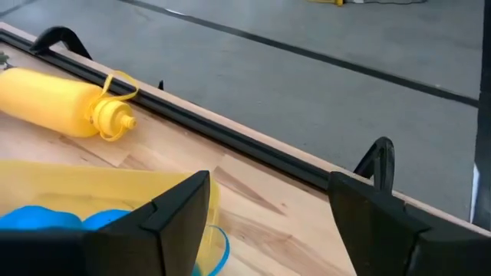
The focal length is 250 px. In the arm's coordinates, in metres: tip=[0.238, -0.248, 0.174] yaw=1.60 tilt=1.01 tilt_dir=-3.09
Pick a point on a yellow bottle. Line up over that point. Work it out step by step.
Yellow bottle: pixel (64, 104)
Spot straight below the gripper: (261, 267)
Gap right in the image ≈ -0.247 m
Gap up in the image ≈ 0.173 m
Image right, in the arm's axes = (cos(yaw), sin(yaw)) = (cos(1.60), sin(1.60)) = (-0.029, 1.000)
Image up, in the arm's axes = (-sin(yaw), cos(yaw)) = (-1.000, -0.029)
Move = gap right × image right + gap up × image up = -0.247 × (-0.029, 1.000) + 0.173 × (-1.000, -0.029) = (-0.166, -0.252) m
Target = tip + move = (0.238, -0.248) + (-0.166, -0.252) = (0.072, -0.500) m
Length of the move = √((-0.166)² + (-0.252)²) = 0.302 m
Already lined up (within 0.02 m)? 0.302 ≥ 0.02, so no
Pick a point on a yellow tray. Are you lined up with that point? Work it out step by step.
Yellow tray: pixel (82, 191)
Spot straight below the gripper: (261, 267)
Gap right in the image ≈ -0.220 m
Gap up in the image ≈ 0.082 m
Image right, in the arm's axes = (cos(yaw), sin(yaw)) = (cos(1.60), sin(1.60)) = (-0.029, 1.000)
Image up, in the arm's axes = (-sin(yaw), cos(yaw)) = (-1.000, -0.029)
Move = gap right × image right + gap up × image up = -0.220 × (-0.029, 1.000) + 0.082 × (-1.000, -0.029) = (-0.076, -0.222) m
Target = tip + move = (0.238, -0.248) + (-0.076, -0.222) = (0.162, -0.470) m
Length of the move = √((-0.076)² + (-0.222)²) = 0.235 m
Lined up (within 0.02 m)? 0.235 ≥ 0.02, so no
